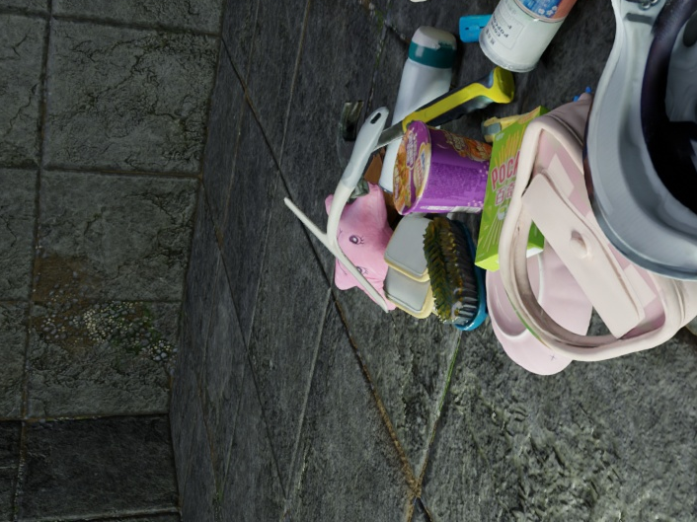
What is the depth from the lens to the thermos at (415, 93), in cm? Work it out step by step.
Opposite edges: (431, 26), (389, 193)
Real size across the view ≈ 22.9 cm
Apparent size = √((431 - 389)² + (193 - 26)²) = 172 px
Focal length ≈ 910 px
Depth = focal length · real size / apparent size = 910 · 22.9 / 172 = 121.2 cm
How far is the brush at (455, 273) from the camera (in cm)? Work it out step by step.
Opposite edges: (444, 216), (468, 330)
Real size across the view ≈ 13.4 cm
Apparent size = √((468 - 444)² + (330 - 216)²) = 116 px
Depth = focal length · real size / apparent size = 910 · 13.4 / 116 = 105.1 cm
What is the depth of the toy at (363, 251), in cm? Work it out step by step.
Opposite edges: (379, 188), (384, 304)
Real size across the view ≈ 16.9 cm
Apparent size = √((384 - 379)² + (304 - 188)²) = 116 px
Depth = focal length · real size / apparent size = 910 · 16.9 / 116 = 132.6 cm
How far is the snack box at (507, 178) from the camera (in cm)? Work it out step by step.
Opposite edges: (542, 106), (482, 268)
Real size across the view ≈ 17.5 cm
Apparent size = √((542 - 482)² + (268 - 106)²) = 173 px
Depth = focal length · real size / apparent size = 910 · 17.5 / 173 = 92.1 cm
